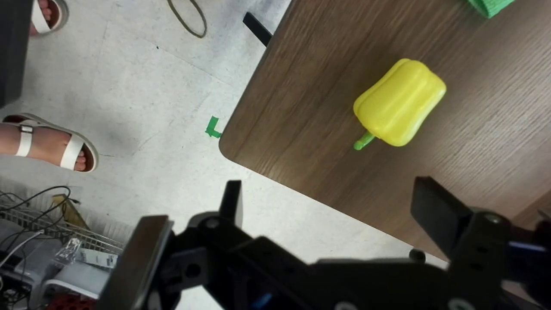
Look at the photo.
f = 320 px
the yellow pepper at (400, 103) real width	46 mm
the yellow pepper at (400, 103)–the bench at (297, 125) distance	92 mm
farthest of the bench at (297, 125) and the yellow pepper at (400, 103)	the bench
